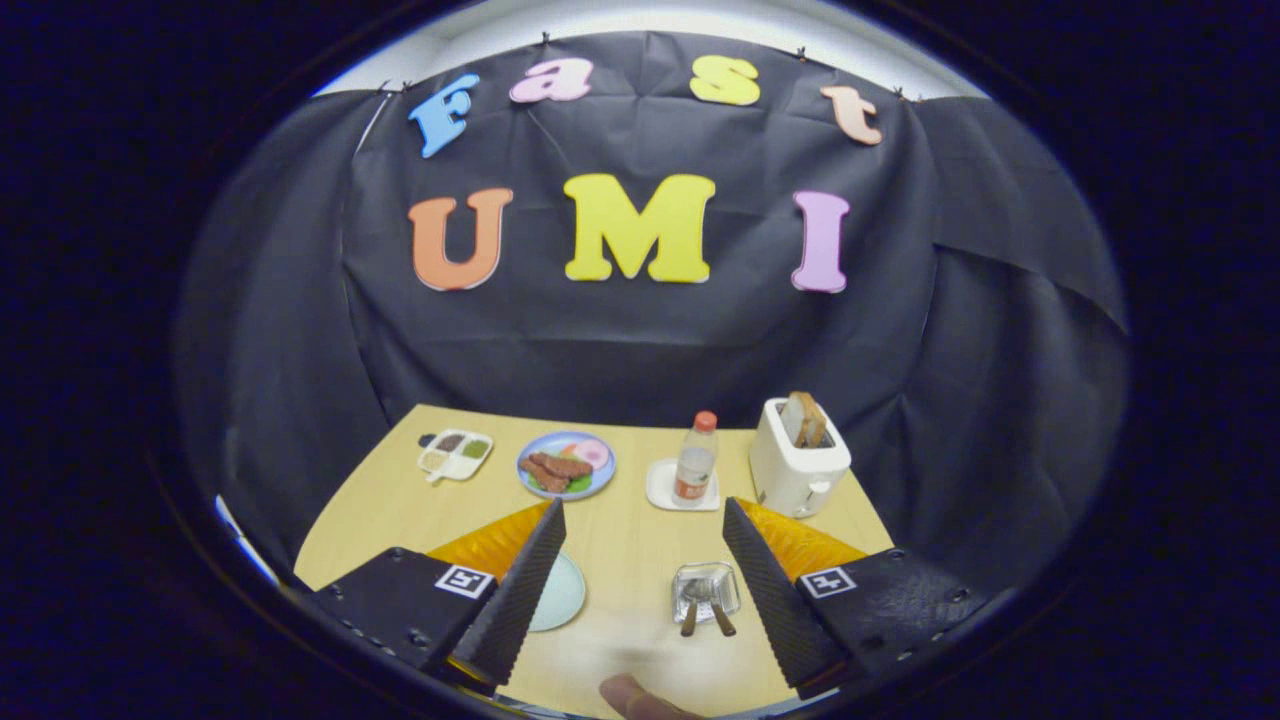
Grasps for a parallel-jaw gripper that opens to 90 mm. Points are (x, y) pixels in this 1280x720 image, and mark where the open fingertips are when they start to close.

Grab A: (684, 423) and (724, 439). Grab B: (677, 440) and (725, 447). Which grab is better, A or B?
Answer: A

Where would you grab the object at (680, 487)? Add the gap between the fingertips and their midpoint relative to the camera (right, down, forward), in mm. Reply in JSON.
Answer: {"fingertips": [[680, 430], [726, 436]], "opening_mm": 68, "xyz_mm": [77, 110, 453]}

